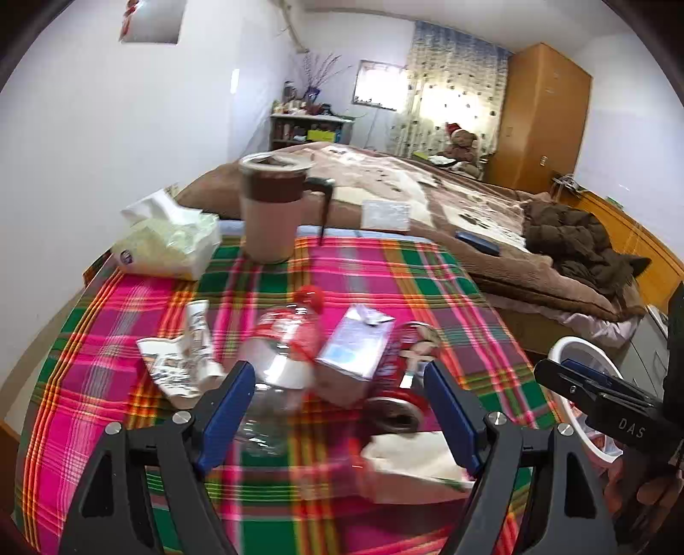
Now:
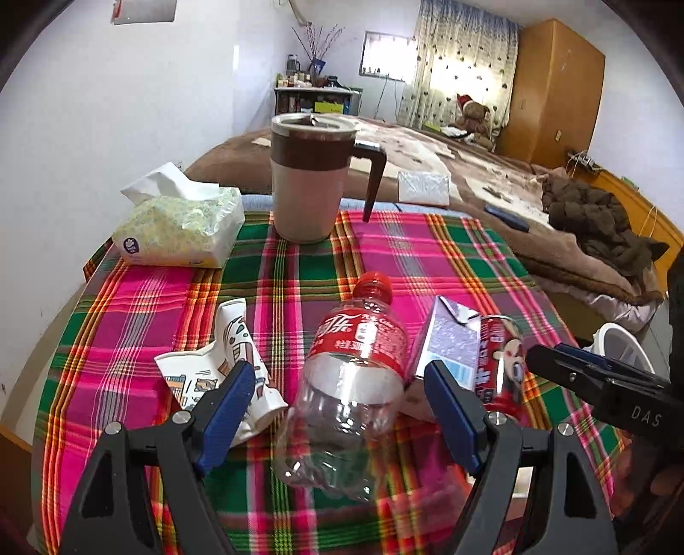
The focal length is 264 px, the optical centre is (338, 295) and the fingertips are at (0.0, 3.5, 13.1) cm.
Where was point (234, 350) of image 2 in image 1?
[192, 335]
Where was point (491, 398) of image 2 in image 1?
[394, 387]
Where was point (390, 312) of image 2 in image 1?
[318, 318]
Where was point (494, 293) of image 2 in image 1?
[437, 308]
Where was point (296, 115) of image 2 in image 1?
[263, 154]
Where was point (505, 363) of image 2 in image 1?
[413, 360]
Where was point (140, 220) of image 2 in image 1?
[135, 237]
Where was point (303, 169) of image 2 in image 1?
[265, 202]
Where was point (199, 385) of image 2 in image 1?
[167, 362]
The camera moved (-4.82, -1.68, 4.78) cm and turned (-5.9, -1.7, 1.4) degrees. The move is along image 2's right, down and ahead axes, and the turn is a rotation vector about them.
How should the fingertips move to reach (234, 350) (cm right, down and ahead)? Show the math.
Match in image 1: (192, 335)
Lens distortion: too large to triangulate
Estimated depth ~ 14.3 cm
Right of the camera ~ -6.0 cm
Down from the camera ~ 3.2 cm
From the fingertips = (right, down, depth) - fingertips = (-6.0, 3.2, 14.3) - (0.0, 3.5, 13.1) = (-6.0, -0.3, 1.2) cm
Between the fingers? no
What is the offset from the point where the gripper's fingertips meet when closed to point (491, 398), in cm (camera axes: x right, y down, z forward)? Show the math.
Match in image 1: (394, 387)
Lens distortion: too large to triangulate
Estimated depth ~ 12.9 cm
Right of the camera ~ 9.1 cm
Down from the camera ~ 6.2 cm
From the fingertips = (right, down, depth) - fingertips = (9.1, 6.2, 12.9) - (0.0, 3.5, 13.1) = (9.1, 2.7, -0.2) cm
Between the fingers? no
